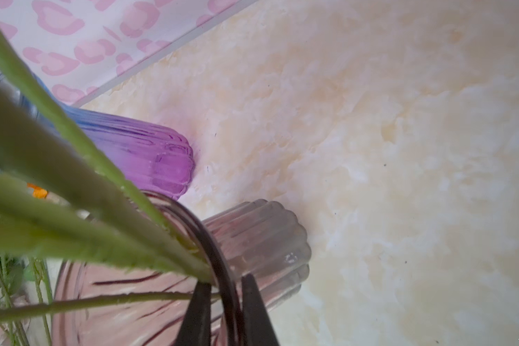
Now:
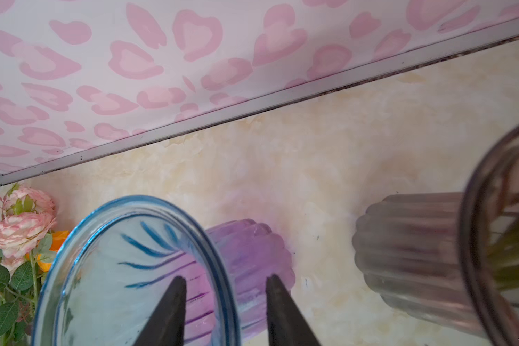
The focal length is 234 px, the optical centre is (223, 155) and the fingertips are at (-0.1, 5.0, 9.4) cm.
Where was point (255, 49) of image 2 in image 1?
out of view
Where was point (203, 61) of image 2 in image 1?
[113, 8]
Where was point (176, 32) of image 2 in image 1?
out of view
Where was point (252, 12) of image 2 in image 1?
out of view
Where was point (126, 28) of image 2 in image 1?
out of view
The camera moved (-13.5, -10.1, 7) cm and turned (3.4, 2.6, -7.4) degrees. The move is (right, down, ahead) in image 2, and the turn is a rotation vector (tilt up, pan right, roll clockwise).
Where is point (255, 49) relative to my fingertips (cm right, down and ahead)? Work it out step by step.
In image 1: out of view, so can't triangulate
Depth by eye: about 28.9 cm
Right of the camera: about 3.9 cm
Down from the camera: about -12.3 cm
Offset = (right, down, depth) - fingertips = (3.9, -12.3, 28.9) - (-0.1, 5.0, 9.4) = (4.0, -17.3, 19.5) cm
Between the fingers? no
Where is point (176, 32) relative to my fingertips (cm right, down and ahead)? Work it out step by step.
In image 1: out of view, so can't triangulate
Depth by eye: about 25.8 cm
Right of the camera: about -5.3 cm
Down from the camera: about -12.8 cm
Offset = (right, down, depth) - fingertips = (-5.3, -12.8, 25.8) - (-0.1, 5.0, 9.4) = (-5.2, -17.8, 16.4) cm
Between the fingers? no
